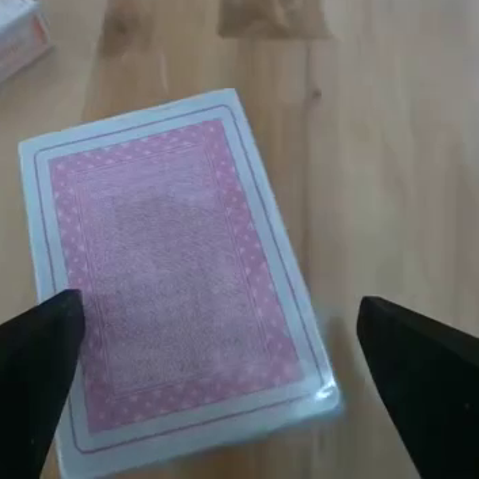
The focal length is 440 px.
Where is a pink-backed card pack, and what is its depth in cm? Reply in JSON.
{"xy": [158, 230], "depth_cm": 12.1}
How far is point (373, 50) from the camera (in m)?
0.14
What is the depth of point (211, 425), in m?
0.10
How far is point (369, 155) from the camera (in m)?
0.13
